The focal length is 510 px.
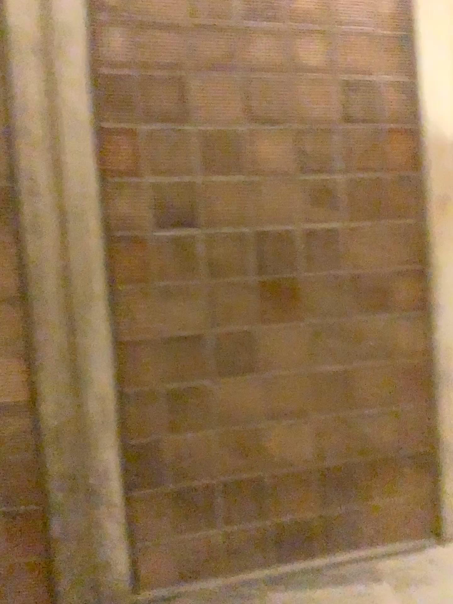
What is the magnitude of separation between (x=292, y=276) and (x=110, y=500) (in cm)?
142

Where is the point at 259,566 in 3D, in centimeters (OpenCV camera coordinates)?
(17, 139, 265)

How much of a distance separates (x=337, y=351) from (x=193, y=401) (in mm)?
809

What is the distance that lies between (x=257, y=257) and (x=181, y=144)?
2.20 ft

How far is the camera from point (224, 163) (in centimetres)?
254

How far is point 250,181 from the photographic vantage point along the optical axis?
258cm

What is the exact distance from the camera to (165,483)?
8.27 ft

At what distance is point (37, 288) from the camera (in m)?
2.34

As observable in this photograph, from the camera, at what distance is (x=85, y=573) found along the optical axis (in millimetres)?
2439

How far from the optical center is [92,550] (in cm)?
244

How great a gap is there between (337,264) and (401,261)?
379mm

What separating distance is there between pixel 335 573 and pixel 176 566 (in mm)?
819

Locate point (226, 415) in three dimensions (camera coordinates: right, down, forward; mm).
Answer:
(-5, 585, 2586)

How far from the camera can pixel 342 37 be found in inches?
105

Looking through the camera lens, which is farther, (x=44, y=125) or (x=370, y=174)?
(x=370, y=174)

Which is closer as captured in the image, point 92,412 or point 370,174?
point 92,412

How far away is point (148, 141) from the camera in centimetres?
245

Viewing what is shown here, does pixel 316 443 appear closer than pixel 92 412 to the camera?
No

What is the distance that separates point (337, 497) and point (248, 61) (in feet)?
7.62

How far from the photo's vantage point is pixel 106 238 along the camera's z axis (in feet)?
7.94

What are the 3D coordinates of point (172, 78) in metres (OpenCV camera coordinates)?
(-0.27, -1.08, 2.47)
